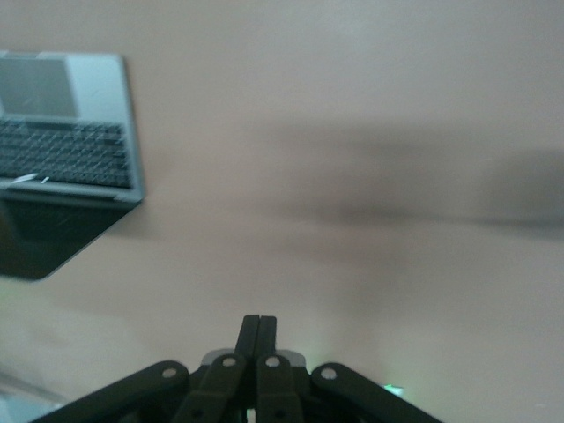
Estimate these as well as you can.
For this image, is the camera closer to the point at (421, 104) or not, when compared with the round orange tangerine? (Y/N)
round orange tangerine not found
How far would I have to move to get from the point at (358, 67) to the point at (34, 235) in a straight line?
about 18.8 in
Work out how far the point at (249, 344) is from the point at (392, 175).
about 14.7 in
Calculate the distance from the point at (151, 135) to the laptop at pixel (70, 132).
about 5.1 in
